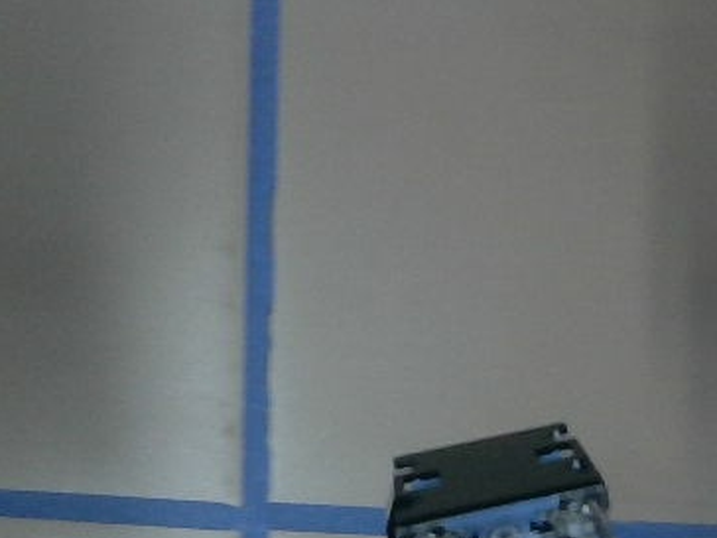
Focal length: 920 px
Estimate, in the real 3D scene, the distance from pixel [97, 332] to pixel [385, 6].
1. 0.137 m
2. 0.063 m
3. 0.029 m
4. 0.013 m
1
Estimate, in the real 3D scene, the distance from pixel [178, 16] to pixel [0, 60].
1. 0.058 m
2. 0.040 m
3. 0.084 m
1
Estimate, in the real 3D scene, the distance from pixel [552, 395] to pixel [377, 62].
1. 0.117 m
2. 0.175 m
1
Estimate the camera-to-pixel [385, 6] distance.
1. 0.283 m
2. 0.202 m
1
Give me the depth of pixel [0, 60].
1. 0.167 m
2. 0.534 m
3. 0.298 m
3
